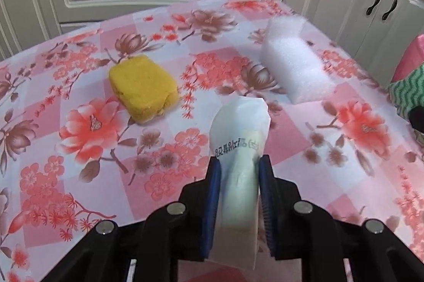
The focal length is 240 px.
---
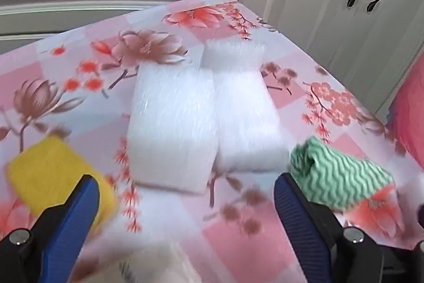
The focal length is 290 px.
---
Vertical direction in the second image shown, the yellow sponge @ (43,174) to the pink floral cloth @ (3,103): up.
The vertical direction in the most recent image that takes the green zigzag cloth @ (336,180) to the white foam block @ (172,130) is up.
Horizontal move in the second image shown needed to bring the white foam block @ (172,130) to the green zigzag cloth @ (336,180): right.
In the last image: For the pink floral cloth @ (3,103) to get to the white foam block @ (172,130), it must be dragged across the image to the right.
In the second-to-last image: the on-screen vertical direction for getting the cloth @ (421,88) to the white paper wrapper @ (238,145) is down
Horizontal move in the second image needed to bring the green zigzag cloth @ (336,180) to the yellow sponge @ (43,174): left.
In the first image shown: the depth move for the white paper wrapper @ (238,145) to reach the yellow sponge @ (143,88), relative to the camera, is farther
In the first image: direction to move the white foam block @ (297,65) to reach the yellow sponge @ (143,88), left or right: left
